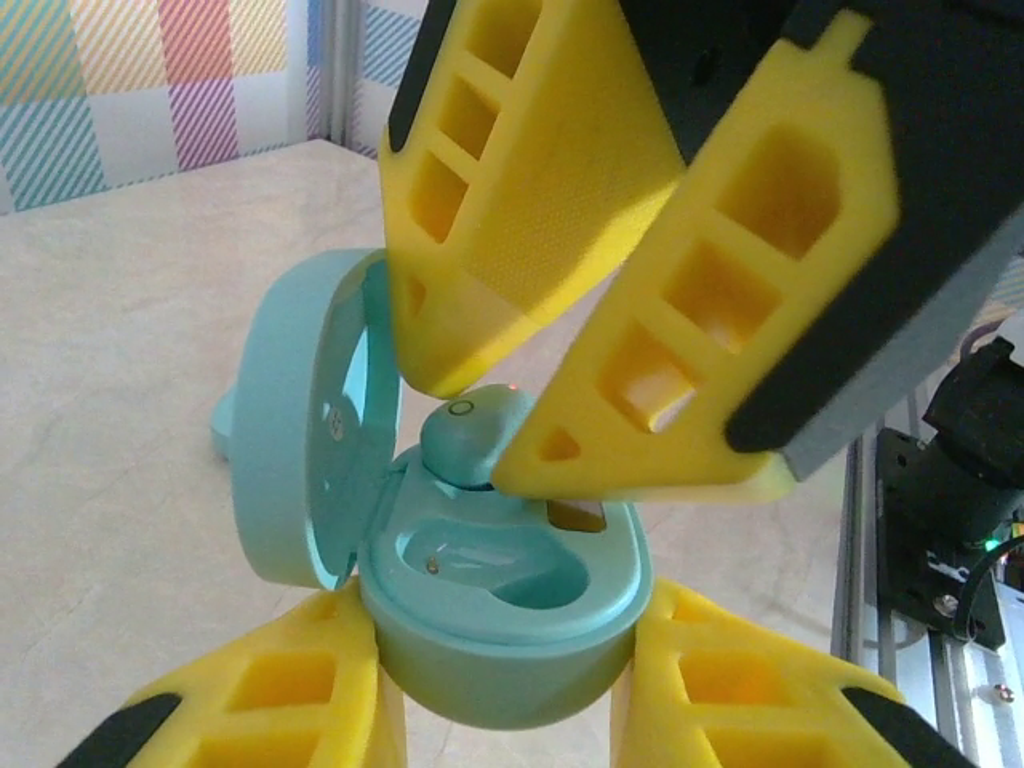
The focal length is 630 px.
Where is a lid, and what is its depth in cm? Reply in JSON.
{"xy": [317, 391], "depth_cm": 6.4}
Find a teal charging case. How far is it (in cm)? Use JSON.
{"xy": [453, 583], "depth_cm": 8.0}
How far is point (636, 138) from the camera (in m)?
0.092
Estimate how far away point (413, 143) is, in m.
0.089
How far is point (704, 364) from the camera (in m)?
0.064
